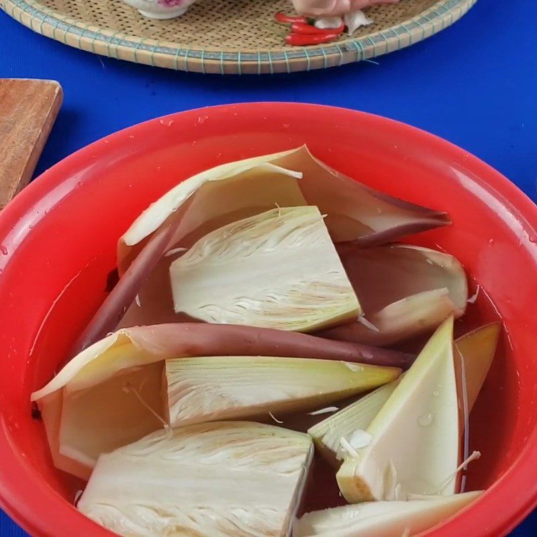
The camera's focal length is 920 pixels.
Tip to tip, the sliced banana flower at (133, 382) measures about 21.9 cm.
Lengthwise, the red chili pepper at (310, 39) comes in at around 4.9 cm.
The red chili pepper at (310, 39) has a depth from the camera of 81.0 cm.
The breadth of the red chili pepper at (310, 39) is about 0.9 cm.
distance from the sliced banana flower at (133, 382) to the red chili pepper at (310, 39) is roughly 39.3 cm
